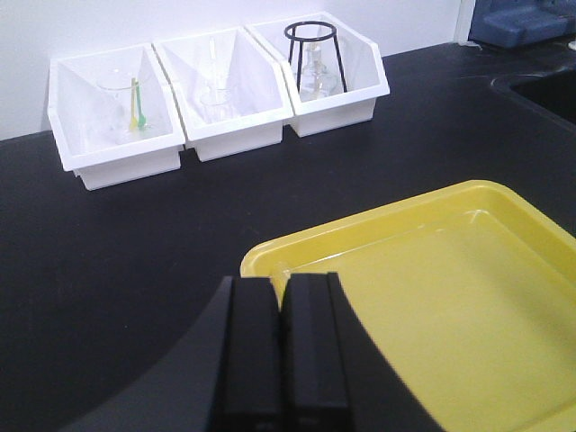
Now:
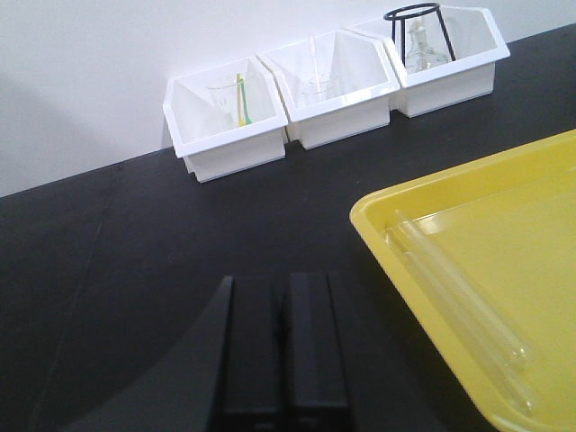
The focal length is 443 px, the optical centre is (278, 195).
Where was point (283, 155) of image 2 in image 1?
[178, 166]
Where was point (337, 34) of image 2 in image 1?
[237, 33]
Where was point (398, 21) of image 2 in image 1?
[296, 41]
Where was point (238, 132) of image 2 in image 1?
[132, 148]
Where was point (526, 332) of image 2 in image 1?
hidden
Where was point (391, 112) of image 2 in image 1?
[284, 127]
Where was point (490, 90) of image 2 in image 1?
[370, 117]
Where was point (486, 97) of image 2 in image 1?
[366, 123]
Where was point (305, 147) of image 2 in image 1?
[201, 159]
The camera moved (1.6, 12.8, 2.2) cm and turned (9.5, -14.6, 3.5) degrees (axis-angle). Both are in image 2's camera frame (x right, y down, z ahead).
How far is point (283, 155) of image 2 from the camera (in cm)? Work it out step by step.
In image 1: (178, 166)
Lens distortion: small
With the camera's turn undone = (178, 166) rotated by (-9.5, 14.6, -3.5) degrees = (293, 242)
Shift in y = 242 − 155 = 87 px
Pixels from centre = 242 − 195 = 47 px
Depth = (focal length × move down − pixels from centre × move ahead) / shift = (443 × 12.8 − 47 × 2.2) / 87 = (5670.4 − 103.4) / 87 = 5567 / 87 = 64.0 cm
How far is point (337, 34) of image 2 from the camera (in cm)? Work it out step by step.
In image 1: (237, 33)
Lens distortion: small
With the camera's turn undone = (237, 33) rotated by (-9.5, 14.6, -3.5) degrees = (343, 111)
Shift in y = 111 − 34 = 77 px
Pixels from centre = 111 − 195 = -84 px
Depth = (focal length × move down − pixels from centre × move ahead) / shift = (443 × 12.8 − (-84) × 2.2) / 77 = (5670.4 − (-184.8)) / 77 = 5855.2 / 77 = 76.0 cm
